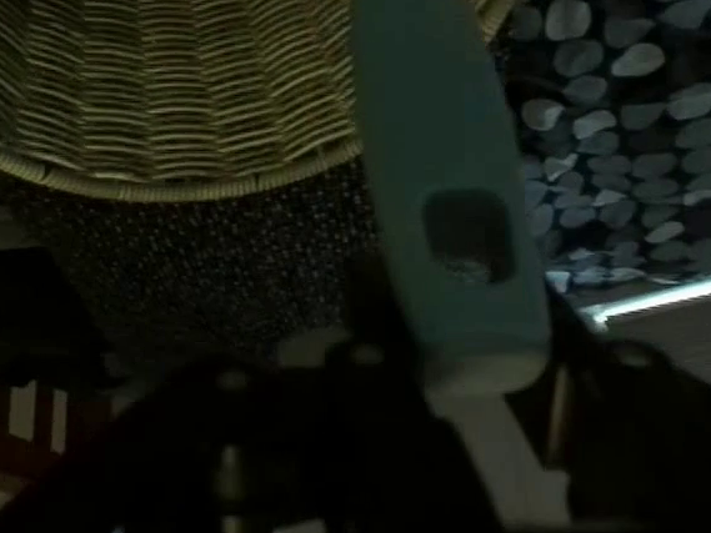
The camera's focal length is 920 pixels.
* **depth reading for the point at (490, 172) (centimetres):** 16.1
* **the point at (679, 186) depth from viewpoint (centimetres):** 105.3
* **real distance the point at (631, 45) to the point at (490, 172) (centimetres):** 71.2
